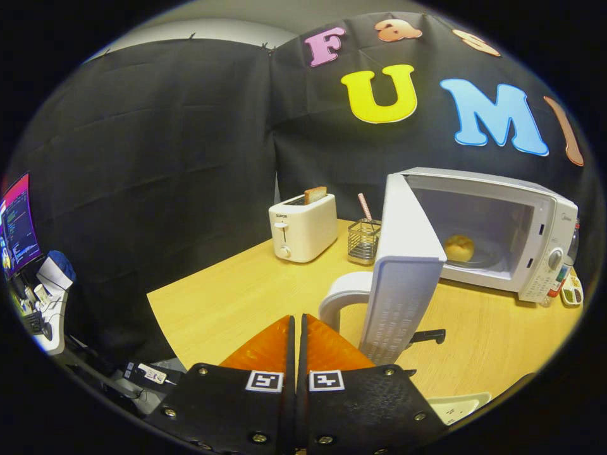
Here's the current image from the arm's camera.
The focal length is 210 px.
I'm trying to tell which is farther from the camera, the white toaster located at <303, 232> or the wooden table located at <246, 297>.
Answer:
The white toaster sits farther back.
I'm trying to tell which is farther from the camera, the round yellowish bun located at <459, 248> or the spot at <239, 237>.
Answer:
The spot at <239, 237> sits farther back.
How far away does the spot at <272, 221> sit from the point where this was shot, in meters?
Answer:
I'd estimate 0.521 m.
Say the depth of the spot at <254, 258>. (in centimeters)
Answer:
Approximately 61.6 cm.
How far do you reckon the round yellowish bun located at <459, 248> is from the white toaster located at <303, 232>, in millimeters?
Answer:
Just about 370 mm.
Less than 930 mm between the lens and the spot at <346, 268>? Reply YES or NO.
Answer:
YES
